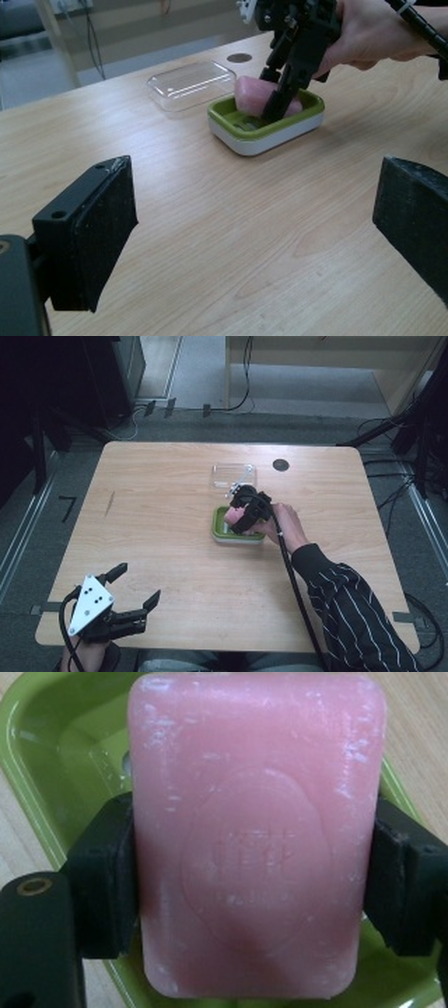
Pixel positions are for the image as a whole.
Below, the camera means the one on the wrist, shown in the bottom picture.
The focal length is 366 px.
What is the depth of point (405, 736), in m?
0.136
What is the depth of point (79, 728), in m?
0.112
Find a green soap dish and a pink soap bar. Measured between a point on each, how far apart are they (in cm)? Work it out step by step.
Green soap dish: pixel (54, 731), depth ≈ 10.3 cm
Pink soap bar: pixel (255, 832), depth ≈ 7.0 cm
Gap in the image plane ≈ 6.0 cm
Depth gap = 10.3 - 7.0 = 3.3 cm
Straight-line distance = sqrt(gap in the image plane^2 + depth gap^2) = sqrt(6.0^2 + 3.3^2) = 6.8 cm
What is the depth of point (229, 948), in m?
0.078
